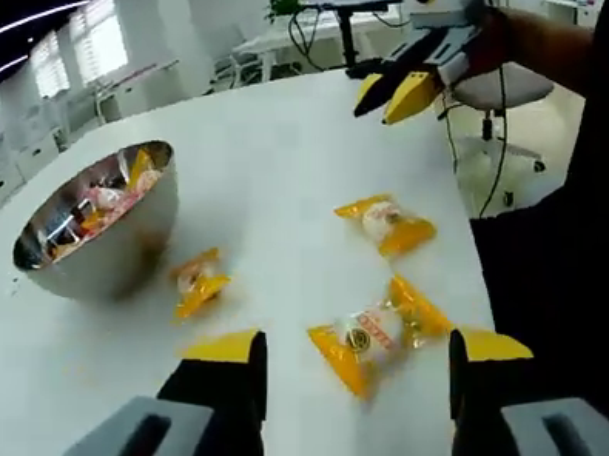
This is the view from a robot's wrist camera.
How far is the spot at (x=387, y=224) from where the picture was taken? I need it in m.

The estimated depth of the spot at (x=387, y=224) from the camera is 0.23 m.

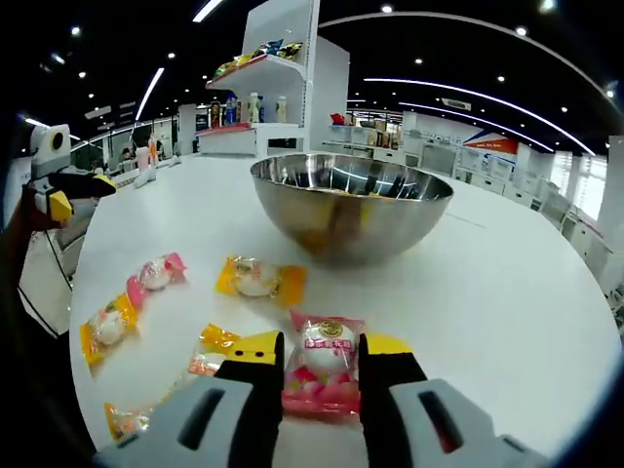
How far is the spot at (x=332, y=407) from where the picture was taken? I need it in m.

The estimated depth of the spot at (x=332, y=407) from the camera is 0.08 m.

